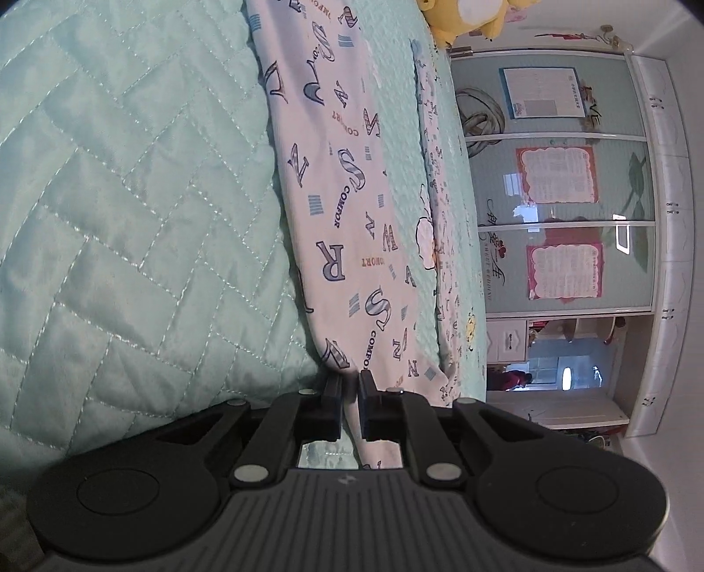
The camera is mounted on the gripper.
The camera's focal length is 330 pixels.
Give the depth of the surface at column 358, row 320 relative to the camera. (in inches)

6.5 inches

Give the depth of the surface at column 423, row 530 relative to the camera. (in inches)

1.8 inches

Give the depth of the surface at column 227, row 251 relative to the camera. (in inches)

3.8 inches

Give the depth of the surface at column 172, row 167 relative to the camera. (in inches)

2.9 inches

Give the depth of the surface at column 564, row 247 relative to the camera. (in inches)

76.8 inches

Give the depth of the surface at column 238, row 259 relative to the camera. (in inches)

3.9 inches

